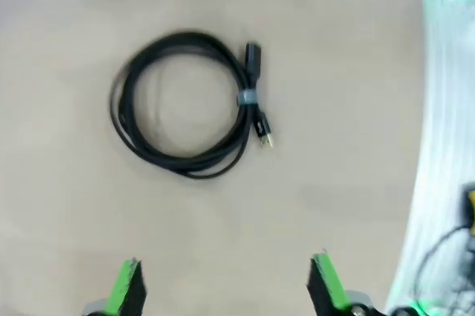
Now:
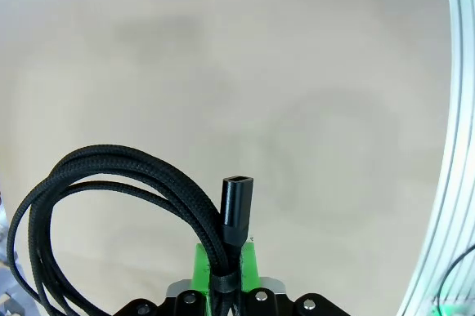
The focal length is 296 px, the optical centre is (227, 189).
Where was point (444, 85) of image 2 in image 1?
[419, 60]
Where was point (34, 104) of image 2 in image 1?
[10, 66]
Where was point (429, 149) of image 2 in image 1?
[411, 116]
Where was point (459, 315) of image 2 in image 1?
[436, 307]
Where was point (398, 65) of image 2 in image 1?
[380, 40]
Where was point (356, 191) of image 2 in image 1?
[348, 154]
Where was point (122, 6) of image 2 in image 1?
out of view
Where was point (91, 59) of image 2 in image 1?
[83, 17]
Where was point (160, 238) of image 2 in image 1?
[137, 214]
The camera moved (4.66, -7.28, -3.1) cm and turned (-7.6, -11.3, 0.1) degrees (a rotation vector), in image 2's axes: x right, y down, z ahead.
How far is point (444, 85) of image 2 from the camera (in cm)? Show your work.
Same point in image 1: (419, 60)
Lens distortion: too large to triangulate
Depth ~ 22.2 cm
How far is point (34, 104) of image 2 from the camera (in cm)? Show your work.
Same point in image 1: (10, 66)
Lens distortion: too large to triangulate
Depth ~ 31.7 cm
